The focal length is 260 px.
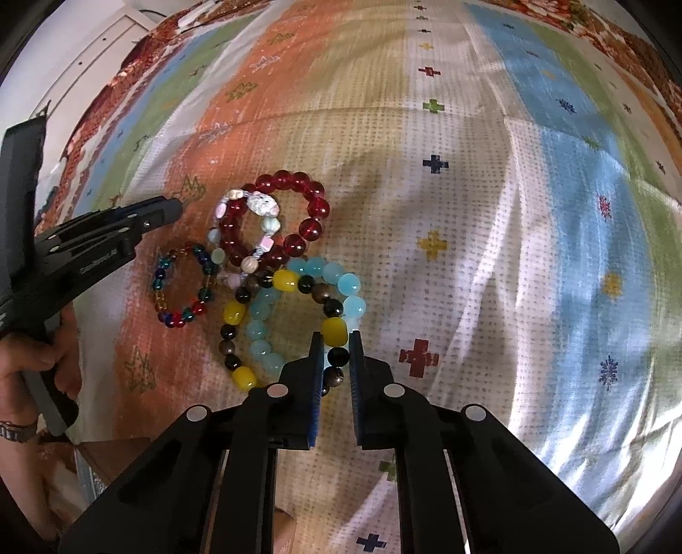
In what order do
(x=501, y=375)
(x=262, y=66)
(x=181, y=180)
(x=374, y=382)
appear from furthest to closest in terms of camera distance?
(x=262, y=66) > (x=181, y=180) > (x=501, y=375) > (x=374, y=382)

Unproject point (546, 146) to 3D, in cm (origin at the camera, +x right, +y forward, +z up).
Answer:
(15.2, 12.9, 9.8)

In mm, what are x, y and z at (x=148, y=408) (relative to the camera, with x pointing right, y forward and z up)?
(-147, 143, -99)

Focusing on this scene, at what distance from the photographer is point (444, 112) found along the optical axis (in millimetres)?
153

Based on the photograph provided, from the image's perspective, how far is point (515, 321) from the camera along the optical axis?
0.115 m

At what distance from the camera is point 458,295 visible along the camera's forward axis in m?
0.125

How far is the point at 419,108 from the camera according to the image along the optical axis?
158mm

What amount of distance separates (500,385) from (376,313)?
0.253 ft

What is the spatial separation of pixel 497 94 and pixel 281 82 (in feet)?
0.660

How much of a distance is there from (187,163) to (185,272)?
0.109 meters

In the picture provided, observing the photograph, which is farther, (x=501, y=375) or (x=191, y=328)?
(x=191, y=328)

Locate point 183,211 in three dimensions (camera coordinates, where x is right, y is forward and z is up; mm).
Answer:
(-127, 181, 56)

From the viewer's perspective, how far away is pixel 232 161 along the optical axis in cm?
18.3

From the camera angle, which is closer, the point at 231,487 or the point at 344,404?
the point at 231,487

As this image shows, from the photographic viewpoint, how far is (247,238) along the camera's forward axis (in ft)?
0.520

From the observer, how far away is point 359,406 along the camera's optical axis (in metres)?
0.075

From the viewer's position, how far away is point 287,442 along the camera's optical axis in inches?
2.53

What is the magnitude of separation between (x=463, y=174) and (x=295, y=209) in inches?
4.20

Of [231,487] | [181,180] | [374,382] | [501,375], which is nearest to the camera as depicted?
[231,487]

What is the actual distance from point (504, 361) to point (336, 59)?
0.290 m

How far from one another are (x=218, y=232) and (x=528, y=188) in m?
0.206

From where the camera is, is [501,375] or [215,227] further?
[215,227]

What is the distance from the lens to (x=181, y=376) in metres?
0.145
